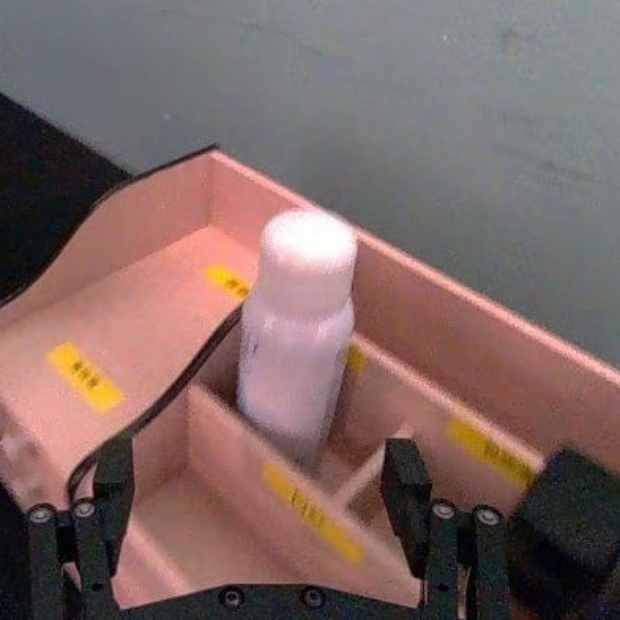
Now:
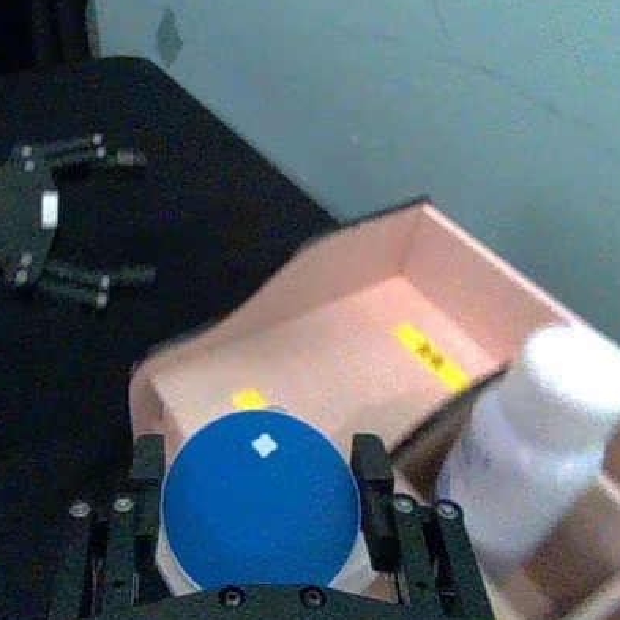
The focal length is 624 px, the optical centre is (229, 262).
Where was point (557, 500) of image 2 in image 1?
[323, 368]
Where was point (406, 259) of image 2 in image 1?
[211, 208]
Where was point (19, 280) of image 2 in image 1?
out of view
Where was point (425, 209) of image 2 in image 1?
[213, 155]
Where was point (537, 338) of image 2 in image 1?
[272, 222]
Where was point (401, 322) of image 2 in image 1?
[211, 264]
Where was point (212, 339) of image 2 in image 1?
[23, 306]
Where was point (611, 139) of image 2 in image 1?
[364, 70]
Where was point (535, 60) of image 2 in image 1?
[293, 10]
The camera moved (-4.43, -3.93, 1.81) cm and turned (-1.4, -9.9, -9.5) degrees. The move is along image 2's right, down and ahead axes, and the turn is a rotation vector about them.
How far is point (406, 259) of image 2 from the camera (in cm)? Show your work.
In image 1: (211, 208)
Lens distortion: small
With the camera's turn undone = (211, 208) rotated by (1.4, 9.9, 9.5) degrees = (330, 199)
Disparity in x = 330 − 406 = -76 px
Pixels from centre = 330 − 229 = 101 px
Depth = (focal length × move right − pixels from centre × move ahead) / disparity = (624 × (-4.43) − 101 × 1.81) / (-76) = (-2764.32 − 182.81) / (-76) = -2947.13 / (-76) = 38.8 cm
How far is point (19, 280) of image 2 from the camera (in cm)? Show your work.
In image 1: out of view, so can't triangulate
Estimated depth ≈ 31.6 cm
